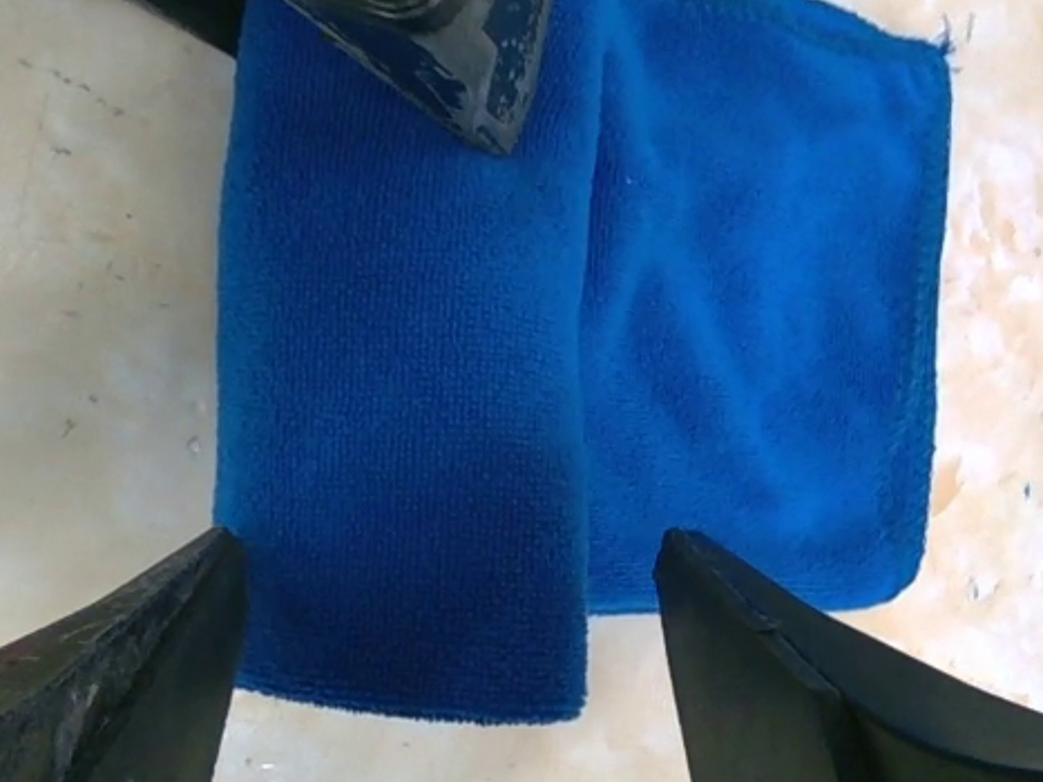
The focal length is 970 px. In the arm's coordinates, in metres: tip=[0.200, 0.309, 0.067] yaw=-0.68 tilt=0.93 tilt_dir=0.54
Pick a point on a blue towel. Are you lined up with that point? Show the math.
Blue towel: pixel (722, 166)
Spot straight below the gripper: (436, 538)
Gap right in the picture ≈ 0.078 m
Gap up in the picture ≈ 0.074 m
Picture right, in the arm's axes = (cos(yaw), sin(yaw)) = (cos(-0.68), sin(-0.68)) = (0.778, -0.629)
Picture up, in the arm's axes = (-sin(yaw), cos(yaw)) = (0.629, 0.778)
Move = gap right × picture right + gap up × picture up = 0.078 × (0.778, -0.629) + 0.074 × (0.629, 0.778) = (0.107, 0.009) m
New position = tip + move = (0.200, 0.309) + (0.107, 0.009) = (0.307, 0.318) m
Length of the move = √(0.107² + 0.009²) = 0.107 m
Lined up (within 0.02 m)? 0.107 ≥ 0.02, so no
